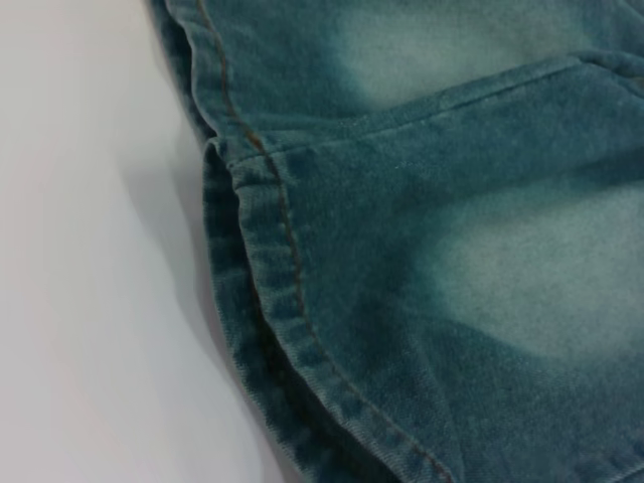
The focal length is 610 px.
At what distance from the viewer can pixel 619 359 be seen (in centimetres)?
27.5

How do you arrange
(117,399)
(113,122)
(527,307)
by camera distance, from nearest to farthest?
(117,399)
(113,122)
(527,307)

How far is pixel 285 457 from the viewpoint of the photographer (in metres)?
0.193

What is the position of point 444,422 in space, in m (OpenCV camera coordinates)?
(0.045, 0.062, 0.217)

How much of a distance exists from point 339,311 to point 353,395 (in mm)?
30

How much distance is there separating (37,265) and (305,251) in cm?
8.4

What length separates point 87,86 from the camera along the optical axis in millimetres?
223

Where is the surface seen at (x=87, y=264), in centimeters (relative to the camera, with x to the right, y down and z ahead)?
(-7.1, 0.6, 19.3)

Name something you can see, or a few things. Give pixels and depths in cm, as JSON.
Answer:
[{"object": "stitched hem", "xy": [297, 271], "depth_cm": 21.0}]

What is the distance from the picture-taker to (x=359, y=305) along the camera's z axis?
225 mm

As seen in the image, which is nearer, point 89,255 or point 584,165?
point 89,255

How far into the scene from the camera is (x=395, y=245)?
9.47 inches

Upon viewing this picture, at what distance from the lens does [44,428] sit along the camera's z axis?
16.7 cm

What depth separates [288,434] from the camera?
0.636 feet

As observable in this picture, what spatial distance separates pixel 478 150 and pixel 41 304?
0.181 metres

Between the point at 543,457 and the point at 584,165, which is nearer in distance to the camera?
the point at 543,457

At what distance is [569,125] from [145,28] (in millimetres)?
202

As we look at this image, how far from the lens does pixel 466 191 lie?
0.264m
